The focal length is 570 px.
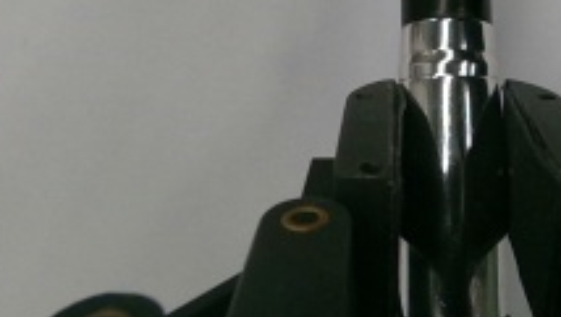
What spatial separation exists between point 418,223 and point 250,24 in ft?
0.319

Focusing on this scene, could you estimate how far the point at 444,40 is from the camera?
80 mm

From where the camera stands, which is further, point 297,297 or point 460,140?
point 460,140

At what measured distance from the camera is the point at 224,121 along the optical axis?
167mm

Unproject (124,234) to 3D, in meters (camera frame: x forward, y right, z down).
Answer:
(0.177, -0.043, 0.021)

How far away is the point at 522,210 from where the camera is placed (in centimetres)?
7.8

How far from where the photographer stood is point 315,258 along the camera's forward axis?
64mm

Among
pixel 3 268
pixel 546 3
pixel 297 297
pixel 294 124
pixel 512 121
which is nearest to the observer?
pixel 297 297

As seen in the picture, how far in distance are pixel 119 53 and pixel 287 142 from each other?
0.059 m

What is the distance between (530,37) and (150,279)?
0.125 metres

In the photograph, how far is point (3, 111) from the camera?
0.626 feet

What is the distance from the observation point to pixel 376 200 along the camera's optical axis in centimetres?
7.2

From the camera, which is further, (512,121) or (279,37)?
(279,37)

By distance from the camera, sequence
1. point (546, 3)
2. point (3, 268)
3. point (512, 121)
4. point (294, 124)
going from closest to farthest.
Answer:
point (512, 121) → point (546, 3) → point (294, 124) → point (3, 268)

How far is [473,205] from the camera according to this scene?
8.2 centimetres

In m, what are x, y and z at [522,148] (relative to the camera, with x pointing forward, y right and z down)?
(0.077, 0.034, -0.001)

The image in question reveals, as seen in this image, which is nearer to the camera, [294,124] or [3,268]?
[294,124]

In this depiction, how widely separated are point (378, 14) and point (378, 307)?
9.8cm

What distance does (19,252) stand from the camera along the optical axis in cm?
18.9

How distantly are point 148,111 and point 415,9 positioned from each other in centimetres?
10.9

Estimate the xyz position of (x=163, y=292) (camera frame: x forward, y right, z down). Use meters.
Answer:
(0.173, -0.031, 0.037)

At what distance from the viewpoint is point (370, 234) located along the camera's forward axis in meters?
0.073

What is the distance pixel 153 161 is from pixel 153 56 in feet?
0.100
